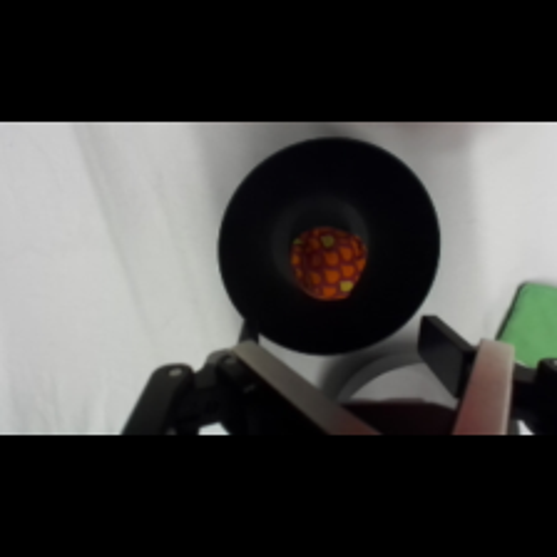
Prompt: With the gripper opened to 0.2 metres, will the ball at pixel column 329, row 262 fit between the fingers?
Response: yes

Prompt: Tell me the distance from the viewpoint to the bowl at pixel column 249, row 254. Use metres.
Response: about 0.279 metres

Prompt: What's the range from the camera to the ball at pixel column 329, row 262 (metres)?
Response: about 0.282 metres

